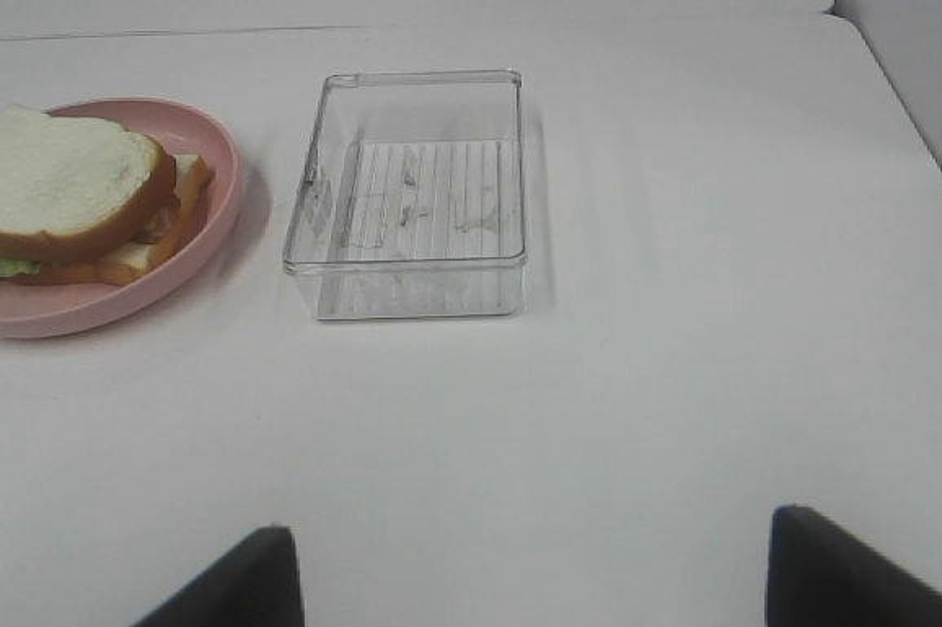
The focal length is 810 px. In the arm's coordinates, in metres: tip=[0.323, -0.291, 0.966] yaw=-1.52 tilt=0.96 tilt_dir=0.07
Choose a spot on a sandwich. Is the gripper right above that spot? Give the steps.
Sandwich: at (80, 192)
Where the gripper would land: below the picture
Error right in the picture ~ -0.250 m
Error up in the picture ~ 0.303 m
Picture right, in the arm's axes = (cos(yaw), sin(yaw)) = (cos(-1.52), sin(-1.52)) = (0.051, -0.999)
Picture up, in the arm's axes = (-sin(yaw), cos(yaw)) = (0.999, 0.051)
Move = error right * picture right + error up * picture up = -0.250 * (0.051, -0.999) + 0.303 * (0.999, 0.051) = (0.290, 0.265) m
New position = tip + move = (0.323, -0.291) + (0.290, 0.265) = (0.613, -0.026) m
Length of the move = sqrt(0.290**2 + 0.265**2) = 0.393 m
Lined up (within 0.02 m)? 0.393 >= 0.02, so no
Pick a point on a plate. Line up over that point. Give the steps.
Plate: at (196, 243)
Where the gripper would land: below the picture
Error right in the picture ~ -0.188 m
Error up in the picture ~ 0.284 m
Picture right, in the arm's axes = (cos(yaw), sin(yaw)) = (cos(-1.52), sin(-1.52)) = (0.051, -0.999)
Picture up, in the arm's axes = (-sin(yaw), cos(yaw)) = (0.999, 0.051)
Move = error right * picture right + error up * picture up = -0.188 * (0.051, -0.999) + 0.284 * (0.999, 0.051) = (0.274, 0.202) m
New position = tip + move = (0.323, -0.291) + (0.274, 0.202) = (0.597, -0.089) m
Length of the move = sqrt(0.274**2 + 0.202**2) = 0.340 m
Lined up already (within 0.02 m)? 0.340 >= 0.02, so no
